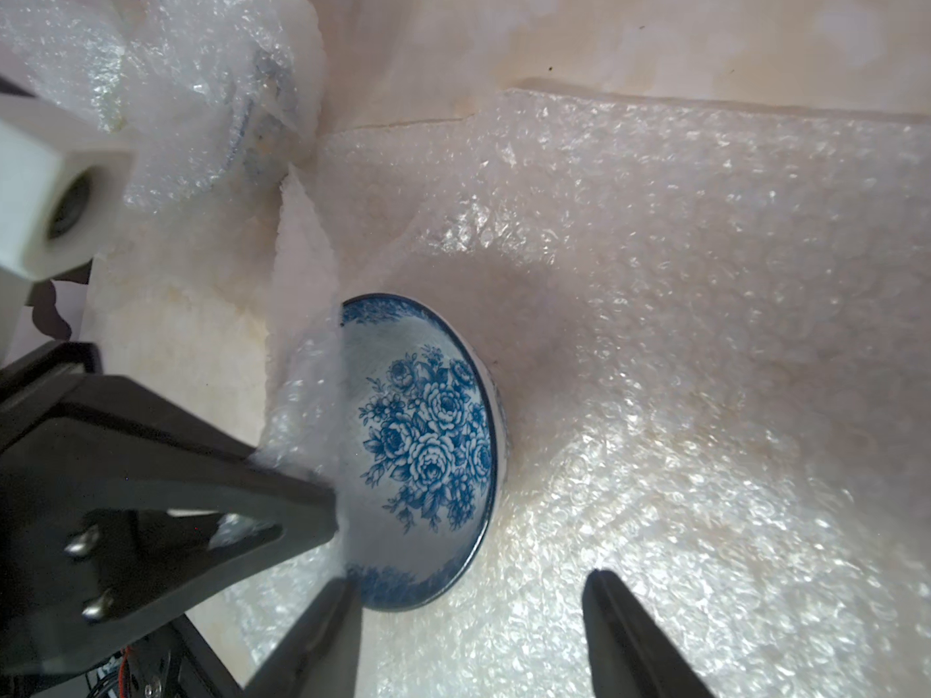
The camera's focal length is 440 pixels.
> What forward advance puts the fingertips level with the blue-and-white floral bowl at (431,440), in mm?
97mm.
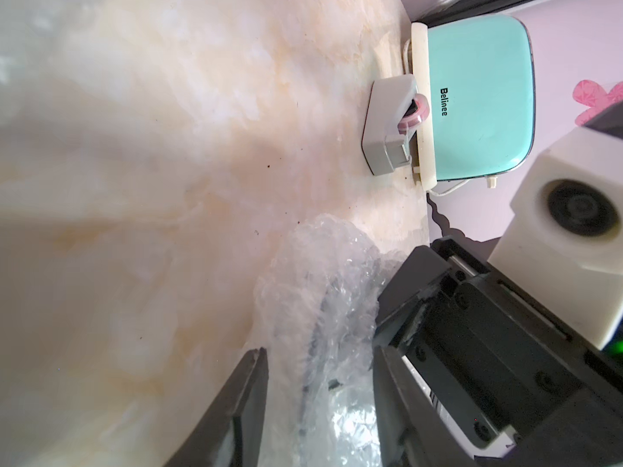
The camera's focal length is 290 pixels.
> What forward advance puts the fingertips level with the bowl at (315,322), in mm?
20mm.
